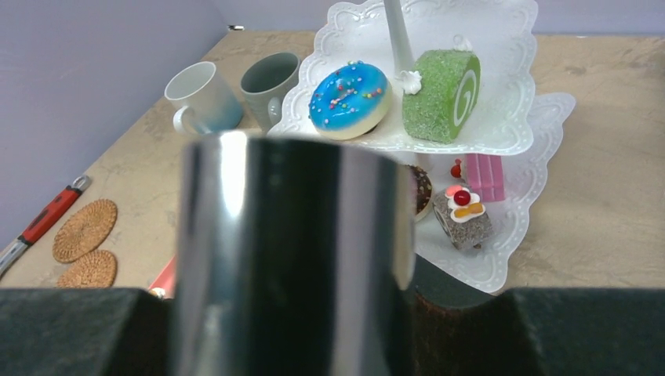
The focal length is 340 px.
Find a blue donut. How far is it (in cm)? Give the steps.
Location: (350, 93)
Opposite edges: (313, 122), (380, 71)
Apparent span = √((380 − 313)² + (122 − 71)²) = 84 px
Actual span ≈ 6.5 cm
Depth = focal length × actual span / apparent span = 340 × 6.5 / 84 = 26.3 cm
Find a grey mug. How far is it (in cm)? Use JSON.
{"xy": [264, 95], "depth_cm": 42.7}
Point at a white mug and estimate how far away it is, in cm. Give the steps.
Location: (197, 92)
Opposite edges: (175, 108), (231, 90)
Apparent span = √((231 − 175)² + (108 − 90)²) = 59 px
Actual span ≈ 8.6 cm
Depth = focal length × actual span / apparent span = 340 × 8.6 / 59 = 49.6 cm
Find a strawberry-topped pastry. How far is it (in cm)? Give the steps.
Location: (460, 211)
Opposite edges: (447, 188), (479, 245)
Apparent span = √((479 − 447)² + (245 − 188)²) = 65 px
Actual span ≈ 5.9 cm
Depth = focal length × actual span / apparent span = 340 × 5.9 / 65 = 30.9 cm
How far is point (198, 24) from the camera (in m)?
0.775
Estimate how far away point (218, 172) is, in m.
0.062
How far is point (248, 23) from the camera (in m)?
0.789
